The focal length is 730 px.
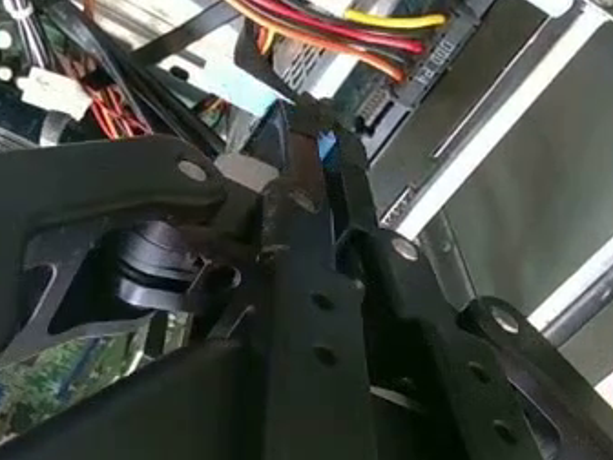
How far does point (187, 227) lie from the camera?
10.7 centimetres

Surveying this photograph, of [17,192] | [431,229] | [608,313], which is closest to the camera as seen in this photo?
[17,192]

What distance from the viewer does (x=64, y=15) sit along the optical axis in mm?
244

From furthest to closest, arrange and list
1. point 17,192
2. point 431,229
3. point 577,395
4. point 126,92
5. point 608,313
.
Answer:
point 431,229, point 126,92, point 608,313, point 577,395, point 17,192

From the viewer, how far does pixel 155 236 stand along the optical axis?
105 millimetres

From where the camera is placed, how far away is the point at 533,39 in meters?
0.166

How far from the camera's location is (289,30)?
15.7cm

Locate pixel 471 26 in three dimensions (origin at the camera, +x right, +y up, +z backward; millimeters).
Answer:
(37, 46, -163)

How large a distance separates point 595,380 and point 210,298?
0.437 ft

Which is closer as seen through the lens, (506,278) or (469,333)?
(469,333)

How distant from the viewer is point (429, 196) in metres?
0.187

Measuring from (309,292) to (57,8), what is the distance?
19.2 cm

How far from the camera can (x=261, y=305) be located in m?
0.090

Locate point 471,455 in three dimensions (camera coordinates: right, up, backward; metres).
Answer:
(0.018, -0.024, -0.080)

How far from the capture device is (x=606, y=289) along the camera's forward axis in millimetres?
186

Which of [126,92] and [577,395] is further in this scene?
[126,92]

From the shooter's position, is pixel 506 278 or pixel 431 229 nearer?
pixel 506 278

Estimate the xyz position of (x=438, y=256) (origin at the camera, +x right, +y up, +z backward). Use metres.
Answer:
(0.051, -0.010, -0.288)

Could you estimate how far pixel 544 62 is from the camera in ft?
0.547

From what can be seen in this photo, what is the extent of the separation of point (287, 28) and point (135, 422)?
4.25 inches

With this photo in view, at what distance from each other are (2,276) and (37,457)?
0.021 metres

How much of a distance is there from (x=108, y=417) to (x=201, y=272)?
4.1 centimetres

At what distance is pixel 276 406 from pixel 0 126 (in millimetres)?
251
